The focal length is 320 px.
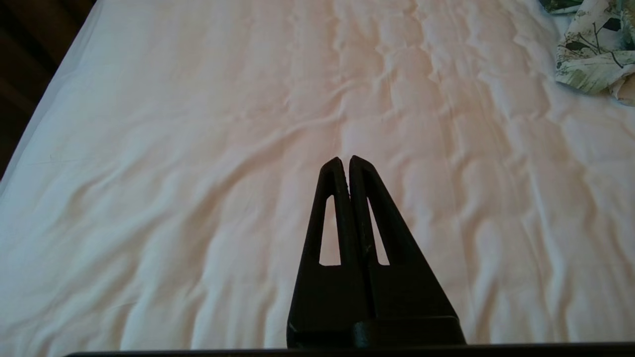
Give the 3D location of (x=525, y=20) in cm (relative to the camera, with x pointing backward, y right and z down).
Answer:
(-44.7, 29.5, -23.2)

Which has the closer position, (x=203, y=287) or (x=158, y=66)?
(x=203, y=287)

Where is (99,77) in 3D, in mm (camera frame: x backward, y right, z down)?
(-393, -268, -132)

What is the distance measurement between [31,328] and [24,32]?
108.6 centimetres

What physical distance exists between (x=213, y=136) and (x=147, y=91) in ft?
0.376

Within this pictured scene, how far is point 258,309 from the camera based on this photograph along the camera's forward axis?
258mm

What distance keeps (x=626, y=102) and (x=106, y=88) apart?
603 mm

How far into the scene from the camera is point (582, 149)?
33.3cm

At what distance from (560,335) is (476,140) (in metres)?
0.193

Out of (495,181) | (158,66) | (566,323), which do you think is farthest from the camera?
(158,66)

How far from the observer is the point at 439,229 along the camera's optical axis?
289mm

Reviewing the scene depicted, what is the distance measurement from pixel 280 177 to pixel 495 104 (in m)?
0.265

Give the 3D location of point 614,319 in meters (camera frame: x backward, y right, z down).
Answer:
(-0.249, 0.233, 0.106)

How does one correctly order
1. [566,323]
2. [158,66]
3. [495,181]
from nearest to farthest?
[566,323], [495,181], [158,66]

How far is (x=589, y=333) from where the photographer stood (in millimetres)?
244

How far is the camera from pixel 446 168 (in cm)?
32.4

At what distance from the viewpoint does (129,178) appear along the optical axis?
0.317m

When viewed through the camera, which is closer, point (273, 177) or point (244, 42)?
point (273, 177)

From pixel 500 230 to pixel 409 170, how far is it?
0.098 metres

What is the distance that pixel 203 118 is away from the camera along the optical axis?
1.179 feet

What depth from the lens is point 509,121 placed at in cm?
35.7

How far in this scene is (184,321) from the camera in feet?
0.836

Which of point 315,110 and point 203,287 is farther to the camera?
point 315,110
